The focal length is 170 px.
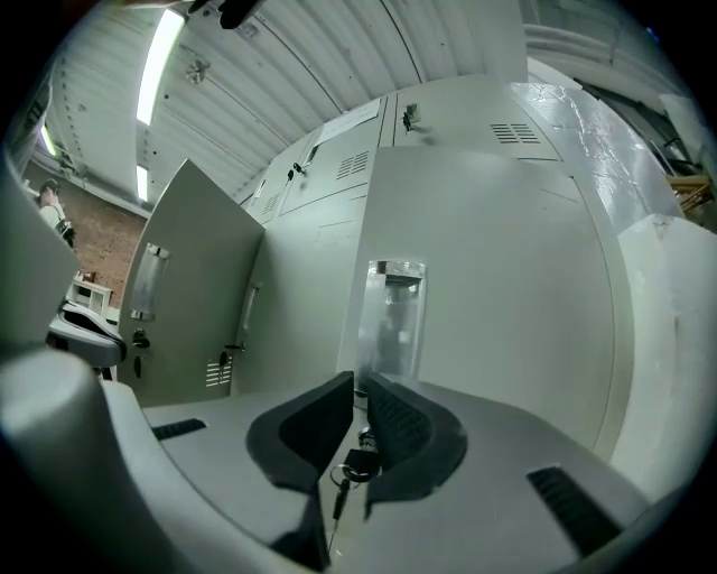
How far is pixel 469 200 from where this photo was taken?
167 millimetres

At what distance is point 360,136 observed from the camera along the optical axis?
0.32m

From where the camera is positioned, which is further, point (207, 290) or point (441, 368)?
point (207, 290)

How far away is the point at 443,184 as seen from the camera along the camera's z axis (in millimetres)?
190

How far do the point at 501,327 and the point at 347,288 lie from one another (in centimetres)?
17.3

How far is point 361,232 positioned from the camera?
0.23 meters

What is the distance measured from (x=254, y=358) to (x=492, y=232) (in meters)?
0.40

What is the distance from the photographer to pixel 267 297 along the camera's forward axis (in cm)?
29.4

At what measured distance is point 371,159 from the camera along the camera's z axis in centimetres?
27.4

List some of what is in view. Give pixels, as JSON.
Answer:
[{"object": "ring", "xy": [348, 470]}]

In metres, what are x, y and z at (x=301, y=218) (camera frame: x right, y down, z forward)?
(-0.120, -0.141, 0.320)

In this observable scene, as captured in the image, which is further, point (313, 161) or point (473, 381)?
point (313, 161)

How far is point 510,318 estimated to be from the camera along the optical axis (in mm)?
122

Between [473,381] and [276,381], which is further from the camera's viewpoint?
[276,381]

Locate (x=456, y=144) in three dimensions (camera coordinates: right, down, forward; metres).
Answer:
(0.148, -0.222, 0.194)

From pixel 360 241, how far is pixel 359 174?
15.3 centimetres

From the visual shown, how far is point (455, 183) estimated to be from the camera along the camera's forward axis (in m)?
0.18

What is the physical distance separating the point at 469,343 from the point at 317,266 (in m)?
0.22
